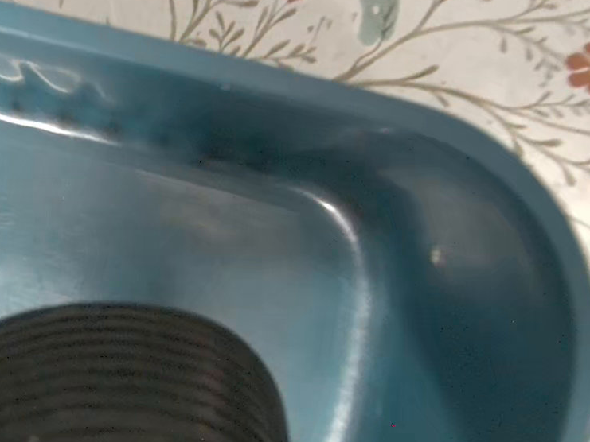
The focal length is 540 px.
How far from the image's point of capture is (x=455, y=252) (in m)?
0.152

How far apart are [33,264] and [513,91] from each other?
15.7 cm

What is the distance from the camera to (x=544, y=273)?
0.131 meters

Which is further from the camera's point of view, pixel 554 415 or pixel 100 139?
pixel 100 139

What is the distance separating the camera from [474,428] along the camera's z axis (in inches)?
6.02

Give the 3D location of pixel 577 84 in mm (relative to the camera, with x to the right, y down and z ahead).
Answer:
(80, -39, 203)

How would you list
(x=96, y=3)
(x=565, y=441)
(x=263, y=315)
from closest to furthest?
(x=565, y=441)
(x=96, y=3)
(x=263, y=315)

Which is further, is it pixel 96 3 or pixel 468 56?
pixel 468 56

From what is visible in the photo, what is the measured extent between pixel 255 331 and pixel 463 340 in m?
0.056

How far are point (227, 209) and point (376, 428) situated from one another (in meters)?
0.078

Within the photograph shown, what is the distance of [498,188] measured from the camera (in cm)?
12.6

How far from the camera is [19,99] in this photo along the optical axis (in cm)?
14.3

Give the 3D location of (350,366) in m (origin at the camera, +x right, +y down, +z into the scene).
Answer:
(0.014, 0.043, 0.186)

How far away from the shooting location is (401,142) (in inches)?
4.92

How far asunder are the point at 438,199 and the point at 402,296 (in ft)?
0.137

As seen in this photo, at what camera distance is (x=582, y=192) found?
0.207 metres

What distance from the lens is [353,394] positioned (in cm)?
18.7

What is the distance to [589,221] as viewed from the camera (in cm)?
20.9

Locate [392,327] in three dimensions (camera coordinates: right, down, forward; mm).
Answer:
(25, 30, 181)

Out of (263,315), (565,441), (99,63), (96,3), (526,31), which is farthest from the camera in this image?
(526,31)

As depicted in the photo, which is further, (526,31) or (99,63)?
(526,31)

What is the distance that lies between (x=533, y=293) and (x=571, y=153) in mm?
84
